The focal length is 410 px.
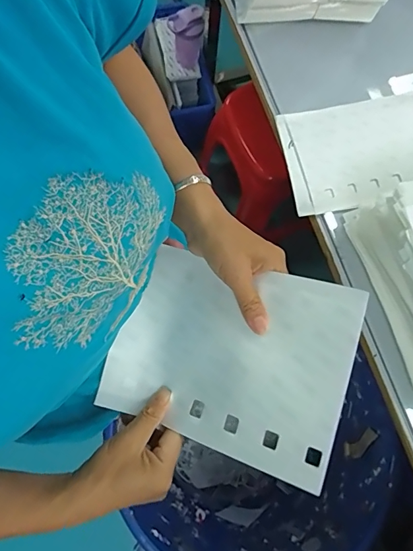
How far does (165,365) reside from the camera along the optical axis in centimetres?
40.8

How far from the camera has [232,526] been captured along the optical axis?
34.75 inches

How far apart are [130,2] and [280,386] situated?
32.7cm

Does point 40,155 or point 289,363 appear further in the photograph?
point 289,363

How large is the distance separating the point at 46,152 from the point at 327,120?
525 millimetres

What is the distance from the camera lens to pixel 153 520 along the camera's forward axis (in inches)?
28.67

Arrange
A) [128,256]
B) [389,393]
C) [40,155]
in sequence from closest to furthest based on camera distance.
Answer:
[40,155] → [128,256] → [389,393]

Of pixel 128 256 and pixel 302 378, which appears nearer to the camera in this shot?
pixel 128 256

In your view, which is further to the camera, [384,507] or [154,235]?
[384,507]

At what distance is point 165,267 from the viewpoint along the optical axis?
416 millimetres

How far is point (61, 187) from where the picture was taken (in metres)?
0.24

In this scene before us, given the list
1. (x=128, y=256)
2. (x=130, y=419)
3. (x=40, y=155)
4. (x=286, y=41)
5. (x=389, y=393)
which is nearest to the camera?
(x=40, y=155)

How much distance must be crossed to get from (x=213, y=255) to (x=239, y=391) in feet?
0.41

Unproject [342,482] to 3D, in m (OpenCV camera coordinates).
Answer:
(0.278, 0.422, 0.834)

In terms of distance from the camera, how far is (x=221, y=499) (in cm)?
100.4

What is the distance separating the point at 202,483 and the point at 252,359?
800 mm

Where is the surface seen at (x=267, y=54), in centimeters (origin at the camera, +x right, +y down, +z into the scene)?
(10.5, -38.1, 70.7)

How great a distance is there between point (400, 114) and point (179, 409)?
55.8cm

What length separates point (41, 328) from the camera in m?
0.26

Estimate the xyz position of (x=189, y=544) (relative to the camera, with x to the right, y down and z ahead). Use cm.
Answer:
(-3.2, 49.1, 74.8)

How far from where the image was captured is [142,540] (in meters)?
0.68

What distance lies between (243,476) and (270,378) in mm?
846

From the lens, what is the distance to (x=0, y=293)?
23.7 centimetres
